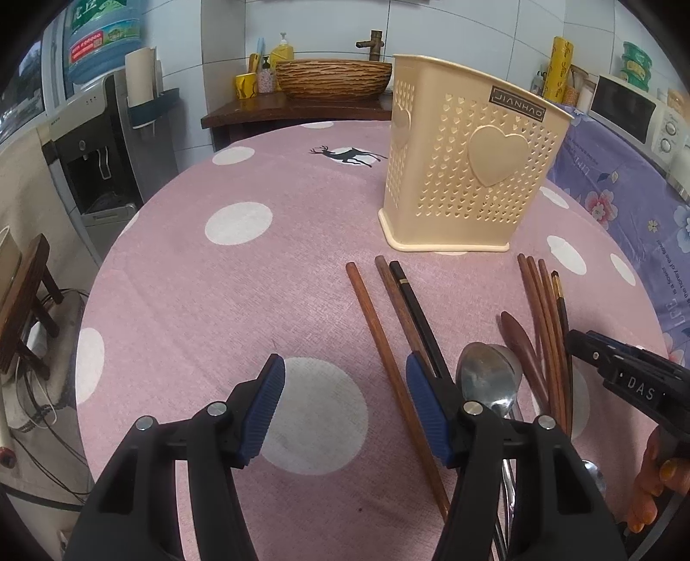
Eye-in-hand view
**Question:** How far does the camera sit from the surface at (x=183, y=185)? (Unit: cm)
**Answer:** 29.2

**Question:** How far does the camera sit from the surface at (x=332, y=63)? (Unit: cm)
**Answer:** 52.5

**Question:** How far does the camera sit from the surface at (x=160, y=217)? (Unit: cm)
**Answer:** 24.4

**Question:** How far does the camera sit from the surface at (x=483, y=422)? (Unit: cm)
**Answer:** 6.4

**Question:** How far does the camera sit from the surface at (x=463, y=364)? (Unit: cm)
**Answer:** 15.2

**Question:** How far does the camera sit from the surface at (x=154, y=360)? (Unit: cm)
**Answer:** 14.1

